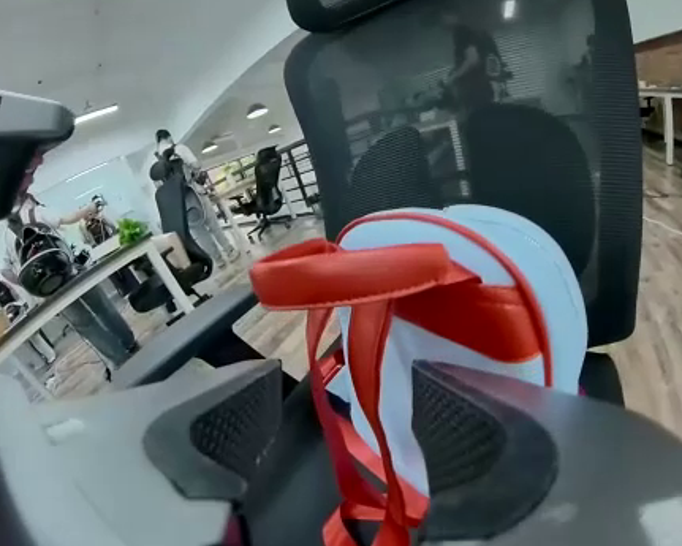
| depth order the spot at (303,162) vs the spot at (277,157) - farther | The spot at (303,162). |
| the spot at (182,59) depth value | 2.6m. |
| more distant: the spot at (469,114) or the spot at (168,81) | The spot at (168,81). |
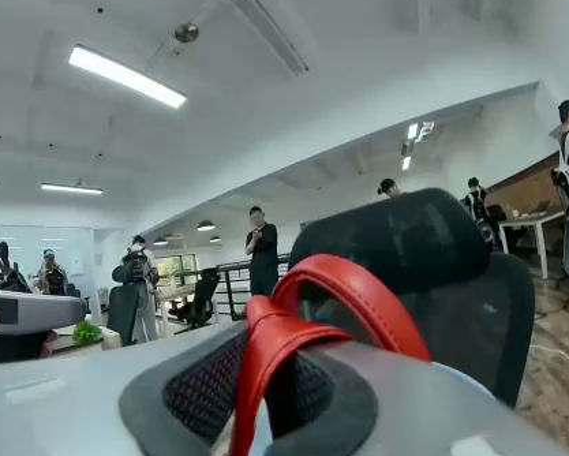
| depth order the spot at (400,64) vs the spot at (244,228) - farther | The spot at (244,228). |
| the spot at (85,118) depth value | 2.2m. |
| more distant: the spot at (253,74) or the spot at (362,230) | The spot at (253,74). |
